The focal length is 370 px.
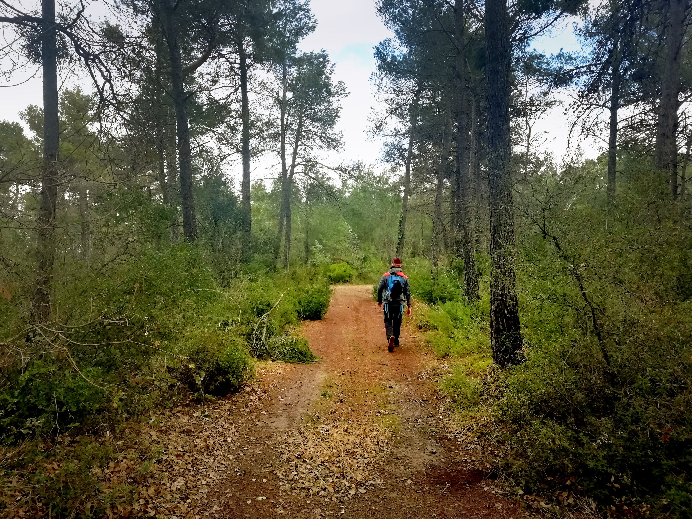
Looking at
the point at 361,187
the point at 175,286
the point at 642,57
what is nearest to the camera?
the point at 175,286

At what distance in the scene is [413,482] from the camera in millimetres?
3775

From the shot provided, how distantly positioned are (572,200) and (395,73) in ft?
34.4

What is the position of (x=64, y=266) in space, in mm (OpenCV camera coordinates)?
(-3348, 87, 4457)

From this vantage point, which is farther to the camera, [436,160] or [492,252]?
[436,160]

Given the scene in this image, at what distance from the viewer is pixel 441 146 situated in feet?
57.3

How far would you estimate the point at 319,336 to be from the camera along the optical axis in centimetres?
991

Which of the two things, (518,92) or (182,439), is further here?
(518,92)

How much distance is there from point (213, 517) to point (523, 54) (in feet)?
43.2

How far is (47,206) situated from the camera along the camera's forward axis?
196 inches

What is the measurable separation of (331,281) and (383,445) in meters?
15.1

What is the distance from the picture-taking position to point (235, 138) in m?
14.8

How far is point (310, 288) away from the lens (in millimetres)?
12688

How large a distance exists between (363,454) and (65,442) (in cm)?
291

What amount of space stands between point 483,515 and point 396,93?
1358 cm

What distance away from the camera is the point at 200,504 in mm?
3428

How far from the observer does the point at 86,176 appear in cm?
387

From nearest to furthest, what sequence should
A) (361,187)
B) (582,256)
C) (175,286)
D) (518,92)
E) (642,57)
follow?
(582,256)
(175,286)
(642,57)
(518,92)
(361,187)

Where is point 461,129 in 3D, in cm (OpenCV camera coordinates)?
(402, -451, 1300)

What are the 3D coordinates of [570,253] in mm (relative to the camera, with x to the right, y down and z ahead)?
(2264, -59, 3775)

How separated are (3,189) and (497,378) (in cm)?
632

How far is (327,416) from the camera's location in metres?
5.21
